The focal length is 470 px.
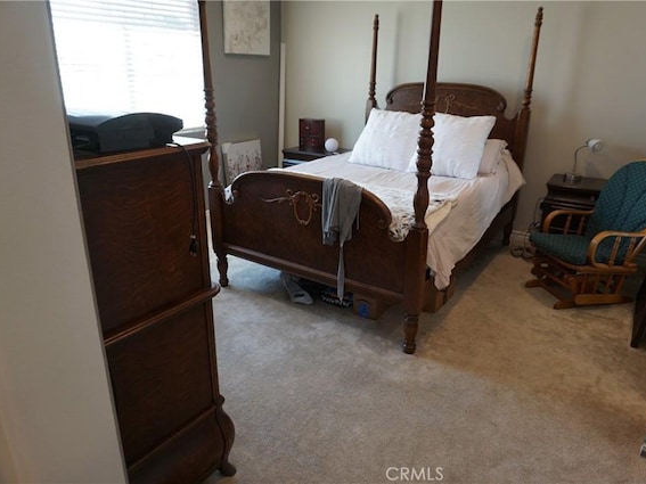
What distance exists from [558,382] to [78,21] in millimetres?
3710

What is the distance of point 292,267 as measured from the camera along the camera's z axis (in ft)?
9.20

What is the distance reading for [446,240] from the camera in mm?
2608

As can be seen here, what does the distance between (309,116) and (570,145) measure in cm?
247

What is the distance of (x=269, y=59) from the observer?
471 centimetres

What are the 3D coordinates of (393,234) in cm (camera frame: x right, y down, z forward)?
(36, -4, 234)

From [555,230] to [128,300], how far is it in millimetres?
3174

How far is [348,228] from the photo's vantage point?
242 cm

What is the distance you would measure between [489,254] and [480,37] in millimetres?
1770

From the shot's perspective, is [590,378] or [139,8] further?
[139,8]

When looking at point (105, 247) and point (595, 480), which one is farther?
point (595, 480)

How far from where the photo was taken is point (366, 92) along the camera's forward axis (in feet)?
14.5

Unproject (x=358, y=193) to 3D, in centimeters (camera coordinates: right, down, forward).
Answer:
(18, -25, 236)

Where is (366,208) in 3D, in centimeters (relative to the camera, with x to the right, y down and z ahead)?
(22, -17, 238)

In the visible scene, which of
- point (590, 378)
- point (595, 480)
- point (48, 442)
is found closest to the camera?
point (48, 442)

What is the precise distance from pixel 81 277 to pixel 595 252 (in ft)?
9.64

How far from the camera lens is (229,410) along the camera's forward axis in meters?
2.06

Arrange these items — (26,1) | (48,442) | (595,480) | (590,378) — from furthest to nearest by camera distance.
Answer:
(590,378)
(595,480)
(48,442)
(26,1)

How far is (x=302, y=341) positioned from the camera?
2.58 meters

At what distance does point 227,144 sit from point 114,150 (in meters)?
3.41

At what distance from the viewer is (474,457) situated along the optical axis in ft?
5.97

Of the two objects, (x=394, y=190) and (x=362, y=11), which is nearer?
(x=394, y=190)

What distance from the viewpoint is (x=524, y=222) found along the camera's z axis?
4.00 meters
